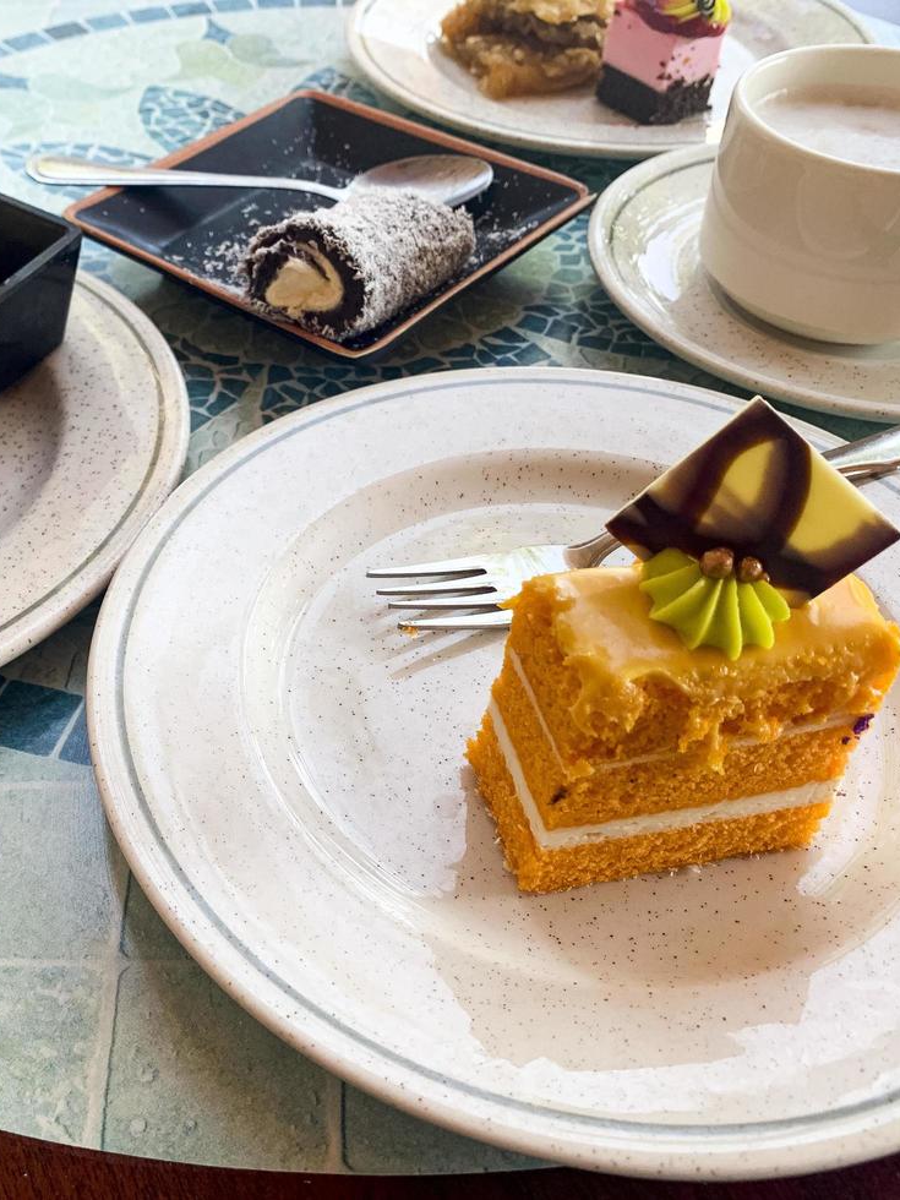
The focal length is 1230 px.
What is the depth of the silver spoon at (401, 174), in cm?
42.9
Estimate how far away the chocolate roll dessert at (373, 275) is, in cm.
36.7
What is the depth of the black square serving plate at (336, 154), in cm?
42.6
